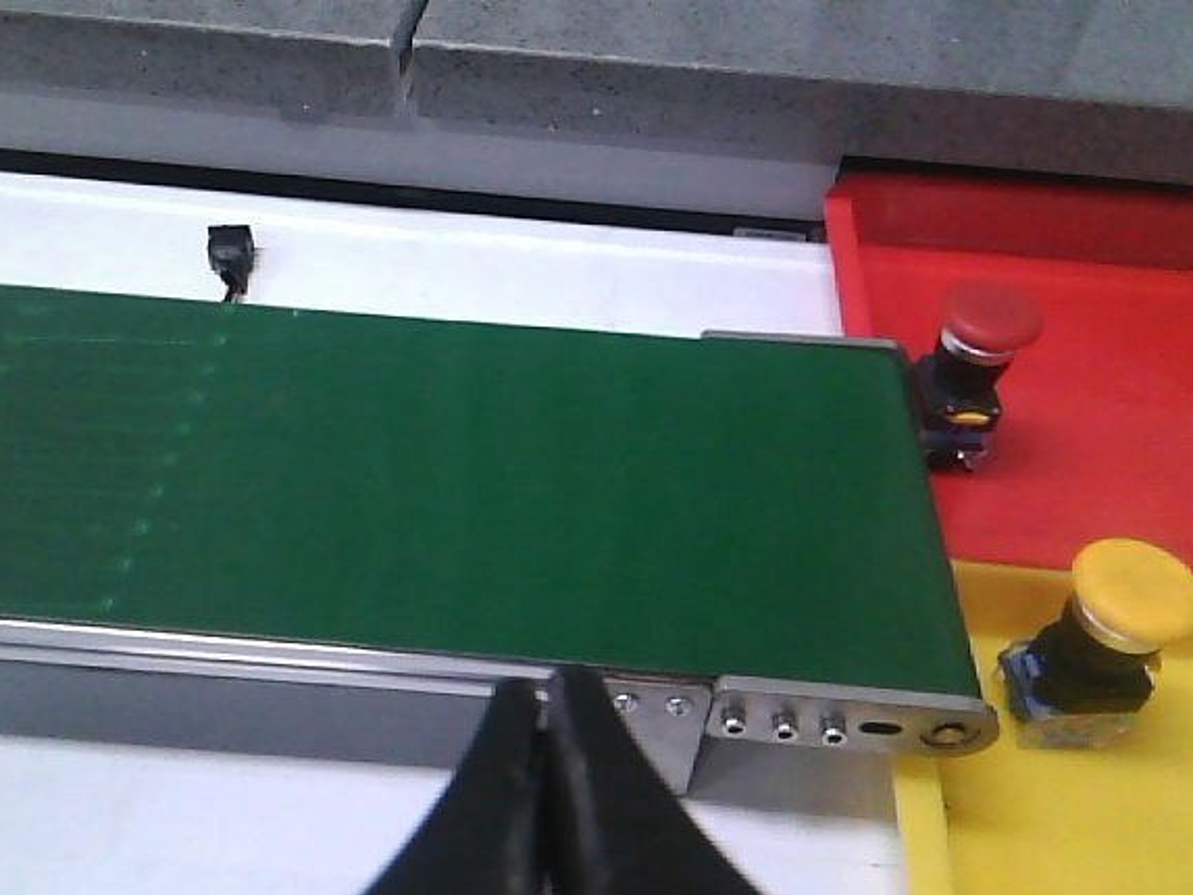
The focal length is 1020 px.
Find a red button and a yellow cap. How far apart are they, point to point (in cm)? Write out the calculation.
Red button: pixel (994, 317), depth ≈ 39.2 cm
Yellow cap: pixel (1137, 592), depth ≈ 30.9 cm
Offset across the image ≈ 9.5 cm
Depth offset = 39.2 − 30.9 = 8.3 cm
Total distance = √(offset across the image² + depth offset²) = √(9.5² + 8.3²) = 12.6 cm
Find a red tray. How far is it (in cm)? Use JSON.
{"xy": [1104, 436], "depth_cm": 46.0}
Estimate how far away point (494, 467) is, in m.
0.34
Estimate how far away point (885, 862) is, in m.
0.33
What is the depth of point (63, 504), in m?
0.33
